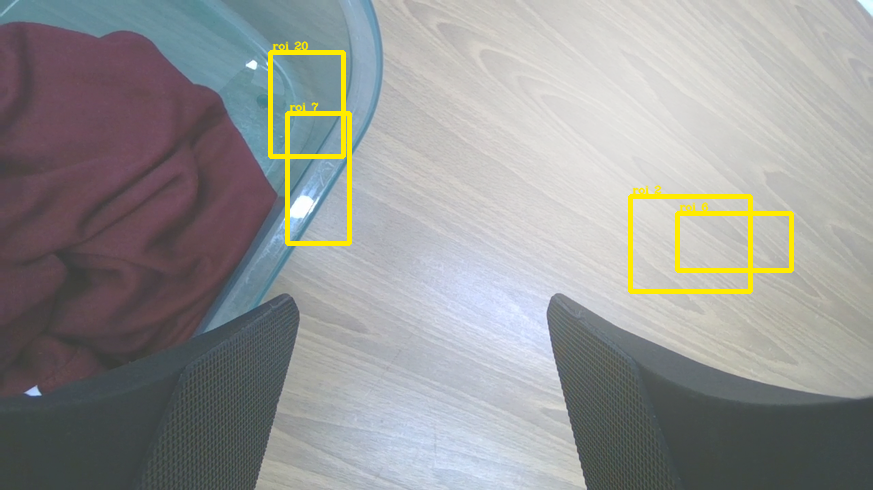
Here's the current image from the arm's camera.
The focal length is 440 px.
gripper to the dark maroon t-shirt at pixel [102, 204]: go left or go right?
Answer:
left
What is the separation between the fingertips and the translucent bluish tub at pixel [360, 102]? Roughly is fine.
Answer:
11 cm
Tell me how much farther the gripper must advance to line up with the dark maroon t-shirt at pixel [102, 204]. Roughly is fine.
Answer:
6 cm
